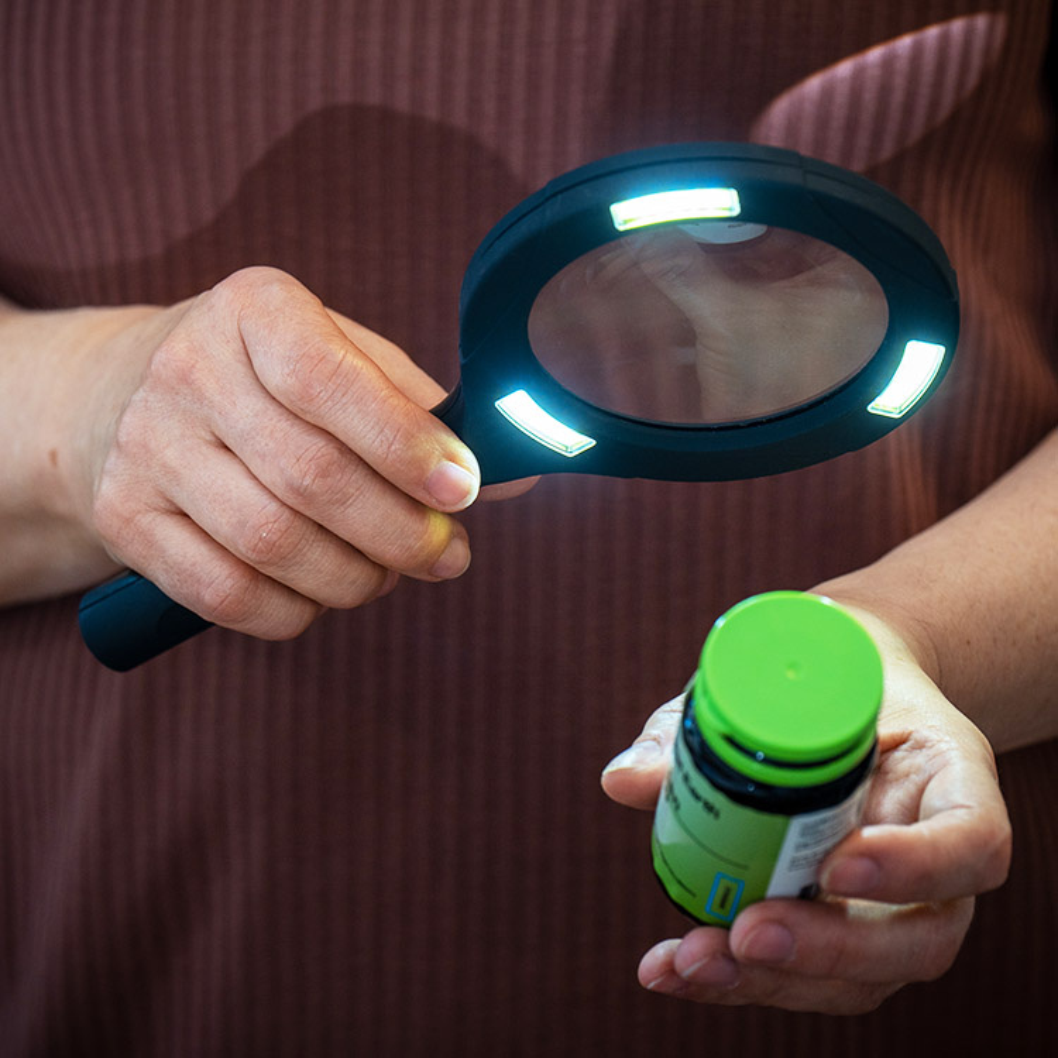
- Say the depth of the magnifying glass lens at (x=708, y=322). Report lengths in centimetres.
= 41.2
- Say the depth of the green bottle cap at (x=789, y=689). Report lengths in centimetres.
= 35.8
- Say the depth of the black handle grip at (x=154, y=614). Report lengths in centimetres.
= 47.6
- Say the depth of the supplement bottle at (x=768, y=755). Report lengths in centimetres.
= 35.2
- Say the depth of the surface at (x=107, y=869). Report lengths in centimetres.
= 55.6
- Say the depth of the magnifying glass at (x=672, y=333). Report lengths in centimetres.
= 41.5
